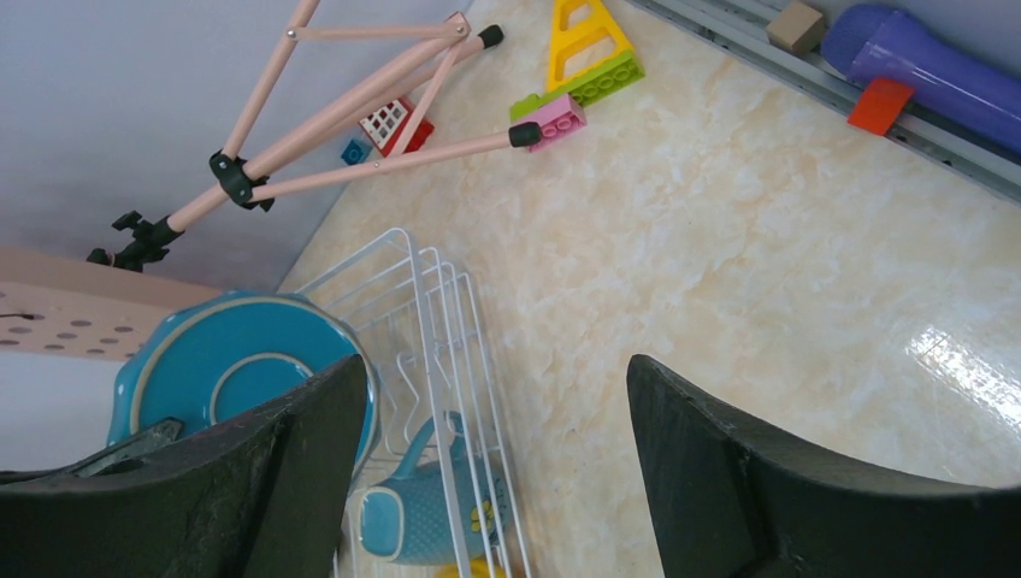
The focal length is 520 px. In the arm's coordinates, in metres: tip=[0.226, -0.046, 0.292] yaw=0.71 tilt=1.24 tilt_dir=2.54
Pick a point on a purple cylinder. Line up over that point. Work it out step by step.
Purple cylinder: pixel (962, 89)
Where the gripper would land: (737, 413)
Error right in the image: about 0.162 m
Error up in the image: about 0.197 m
Image right, in the arm's axes = (cos(yaw), sin(yaw)) = (cos(0.71), sin(0.71)) = (0.758, 0.652)
Image up, in the arm's axes = (-sin(yaw), cos(yaw)) = (-0.652, 0.758)
Move = error right * image right + error up * image up = 0.162 * (0.758, 0.652) + 0.197 * (-0.652, 0.758) = (-0.006, 0.255) m
Target = tip + move = (0.226, -0.046) + (-0.006, 0.255) = (0.220, 0.209) m
Length of the move = sqrt((-0.006)^2 + 0.255^2) = 0.255 m
Lined up before the move (within 0.02 m)? 0.255 >= 0.02, so no
